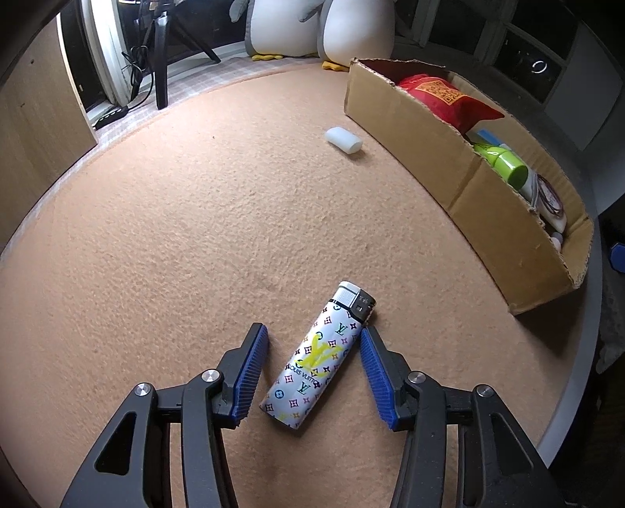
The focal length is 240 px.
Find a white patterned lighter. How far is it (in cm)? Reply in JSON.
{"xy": [318, 358], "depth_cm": 11.0}
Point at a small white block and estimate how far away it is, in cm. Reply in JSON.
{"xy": [344, 140], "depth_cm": 18.1}
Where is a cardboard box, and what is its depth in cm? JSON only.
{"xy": [413, 129], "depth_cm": 15.0}
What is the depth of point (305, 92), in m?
0.237
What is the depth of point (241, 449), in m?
0.097
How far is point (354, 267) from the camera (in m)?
0.145
